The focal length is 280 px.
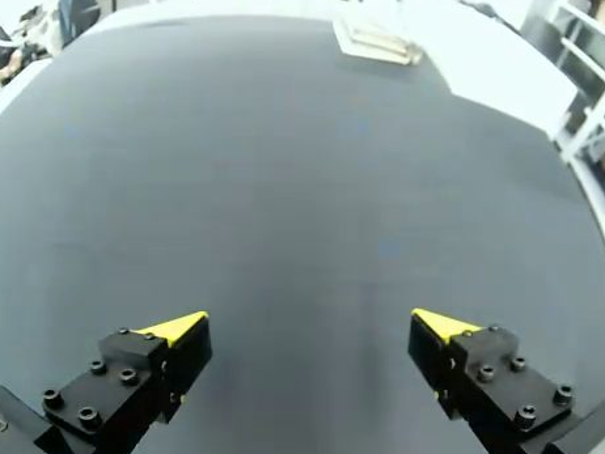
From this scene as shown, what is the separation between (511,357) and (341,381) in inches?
5.47

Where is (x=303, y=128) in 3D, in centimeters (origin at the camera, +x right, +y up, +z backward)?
(0.0, 11.3, -30.7)

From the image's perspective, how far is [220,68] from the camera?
14.46 inches

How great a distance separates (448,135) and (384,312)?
0.279 meters

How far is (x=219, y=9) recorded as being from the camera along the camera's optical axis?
555mm

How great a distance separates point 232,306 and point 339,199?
5.40 inches

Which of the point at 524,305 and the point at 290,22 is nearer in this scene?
the point at 524,305

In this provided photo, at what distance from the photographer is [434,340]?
90 mm

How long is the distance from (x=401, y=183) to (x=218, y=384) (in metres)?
0.253

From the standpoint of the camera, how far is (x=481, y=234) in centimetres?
25.9

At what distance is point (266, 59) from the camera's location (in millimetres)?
394

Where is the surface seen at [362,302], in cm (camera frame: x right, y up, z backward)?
(4.7, -6.0, -21.1)

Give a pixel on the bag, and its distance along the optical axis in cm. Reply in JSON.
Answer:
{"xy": [376, 41], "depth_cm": 42.1}

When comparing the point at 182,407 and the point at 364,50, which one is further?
the point at 364,50

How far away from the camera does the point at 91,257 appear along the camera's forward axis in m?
0.197

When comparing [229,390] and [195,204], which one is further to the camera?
[195,204]

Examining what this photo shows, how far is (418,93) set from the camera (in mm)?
394

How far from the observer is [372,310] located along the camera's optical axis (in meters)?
0.208
